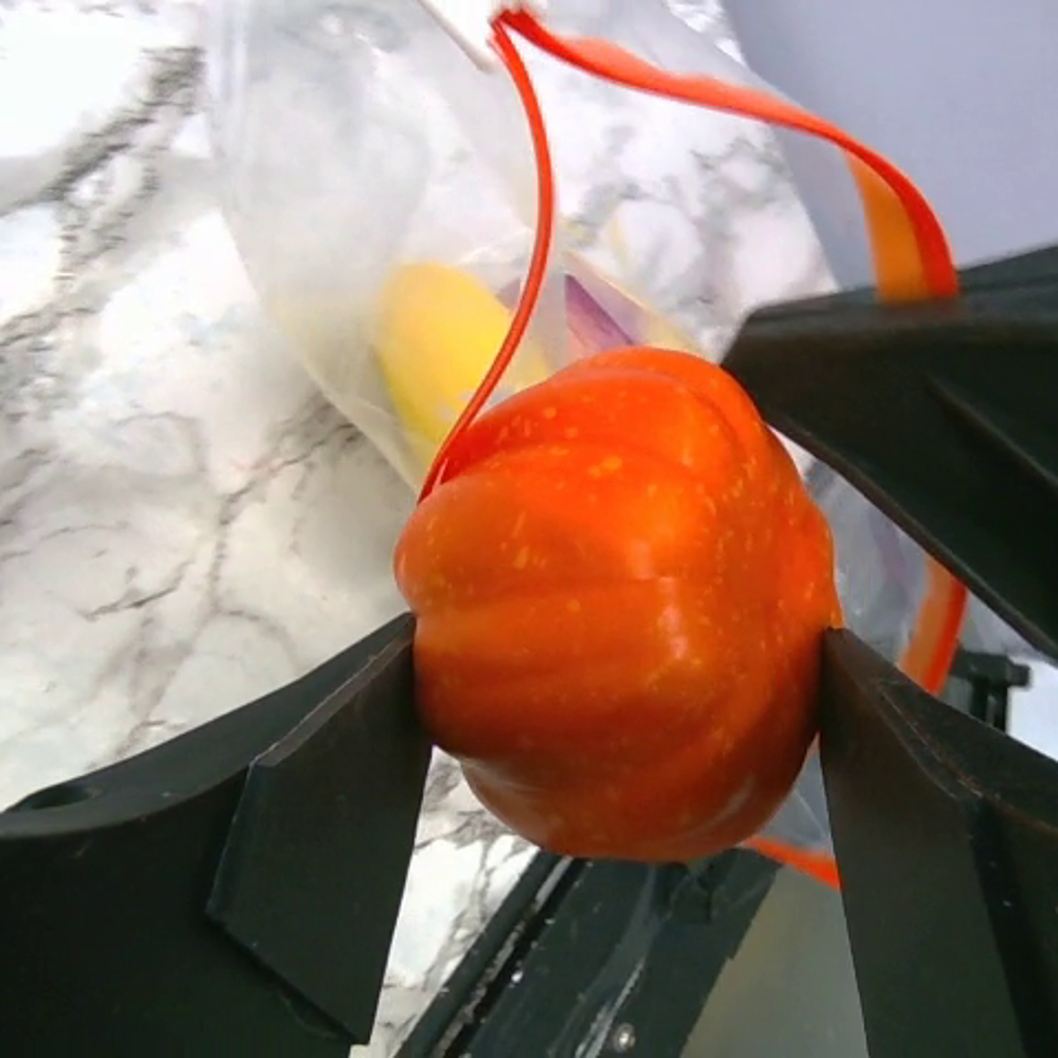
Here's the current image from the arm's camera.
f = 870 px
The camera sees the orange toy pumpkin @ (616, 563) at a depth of 0.111 m.
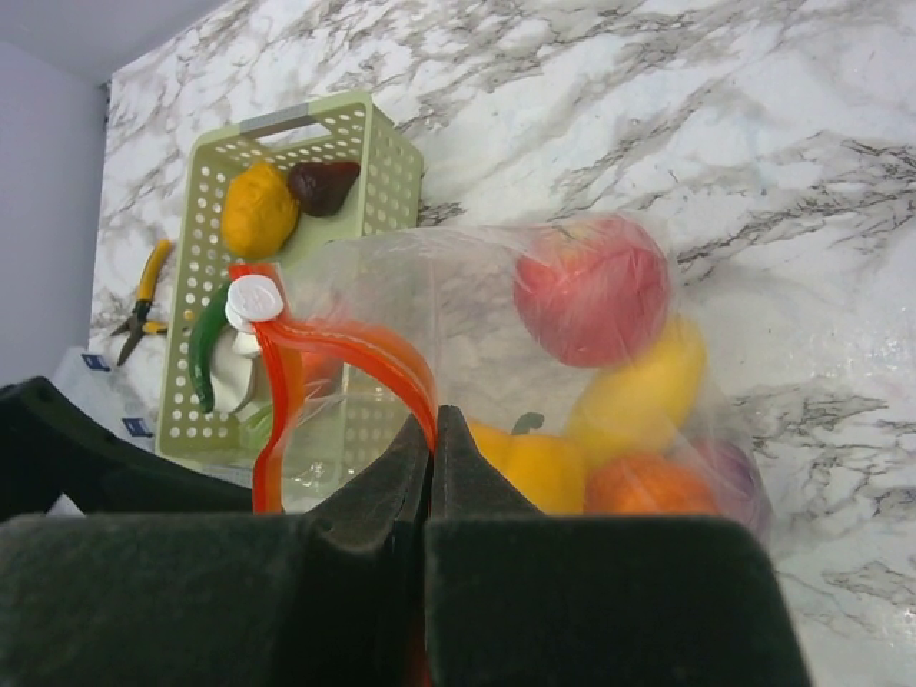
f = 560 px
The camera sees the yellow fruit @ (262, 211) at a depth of 0.495 m.
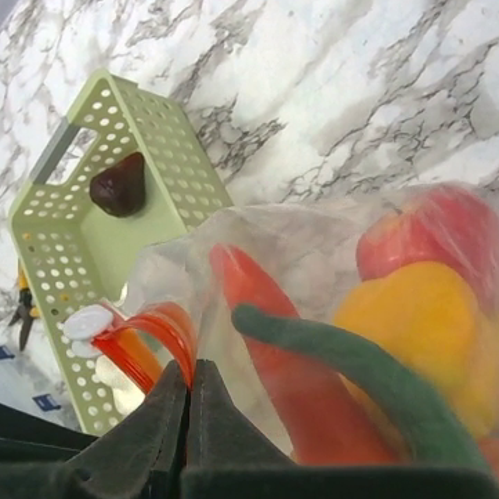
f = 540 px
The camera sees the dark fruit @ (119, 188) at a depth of 0.493 m.
